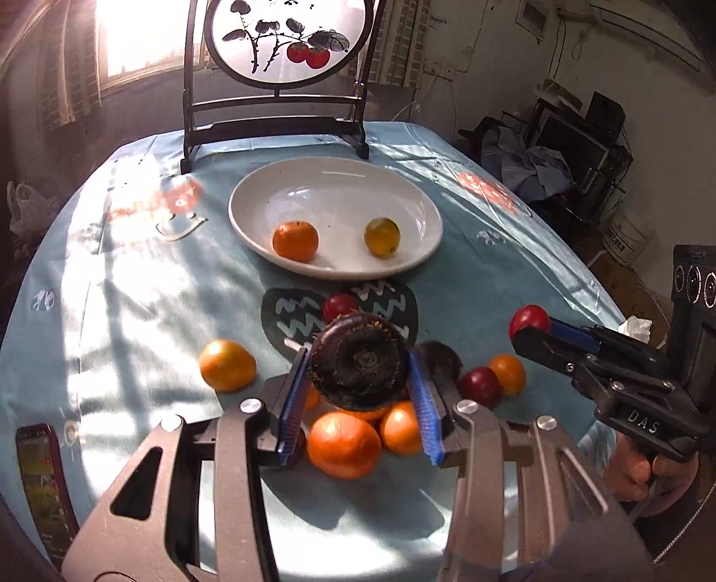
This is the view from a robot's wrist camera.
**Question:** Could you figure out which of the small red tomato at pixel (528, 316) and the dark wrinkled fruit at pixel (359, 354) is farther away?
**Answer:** small red tomato

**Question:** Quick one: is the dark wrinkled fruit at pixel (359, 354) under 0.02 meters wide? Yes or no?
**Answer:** no

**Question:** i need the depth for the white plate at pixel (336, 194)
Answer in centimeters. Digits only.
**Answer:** 37.5

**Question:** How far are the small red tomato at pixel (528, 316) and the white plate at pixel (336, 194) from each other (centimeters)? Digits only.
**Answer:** 30.5

